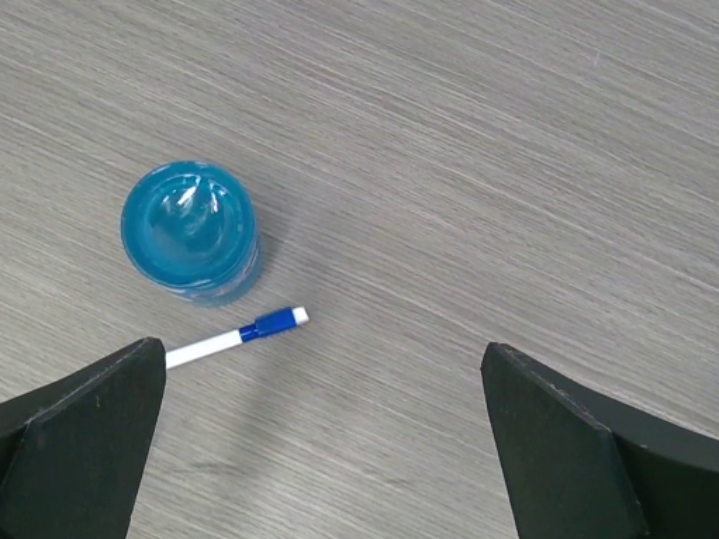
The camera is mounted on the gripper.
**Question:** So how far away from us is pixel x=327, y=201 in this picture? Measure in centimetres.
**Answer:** approximately 34.6 centimetres

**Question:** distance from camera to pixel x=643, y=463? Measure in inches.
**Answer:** approximately 2.9 inches

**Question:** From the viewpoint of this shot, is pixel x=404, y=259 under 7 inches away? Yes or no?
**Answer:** no

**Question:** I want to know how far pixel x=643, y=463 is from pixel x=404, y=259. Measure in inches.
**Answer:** approximately 10.7 inches

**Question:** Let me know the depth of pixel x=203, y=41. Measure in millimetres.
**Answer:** approximately 360 millimetres

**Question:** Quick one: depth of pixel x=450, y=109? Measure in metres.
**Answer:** approximately 0.369 metres

